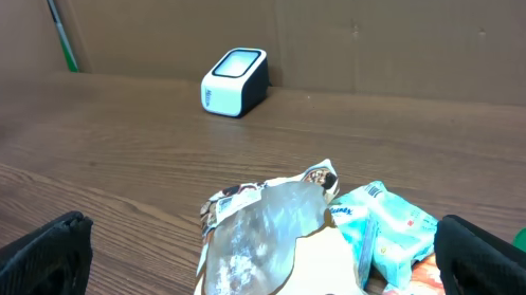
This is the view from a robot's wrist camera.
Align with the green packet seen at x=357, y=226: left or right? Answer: right
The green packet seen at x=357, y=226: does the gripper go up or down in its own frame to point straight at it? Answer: down
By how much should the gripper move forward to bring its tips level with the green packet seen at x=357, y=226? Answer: about 14.2 centimeters
